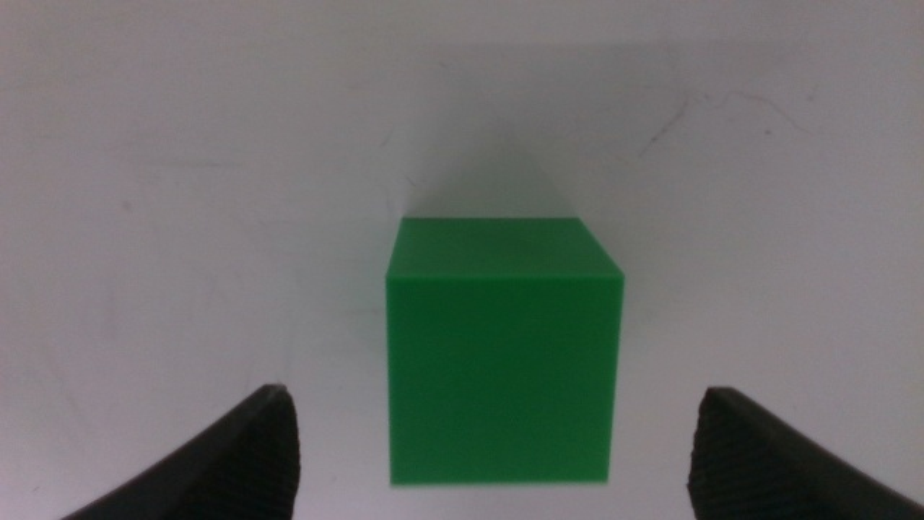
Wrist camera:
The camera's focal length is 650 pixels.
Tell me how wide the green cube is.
4.9 cm
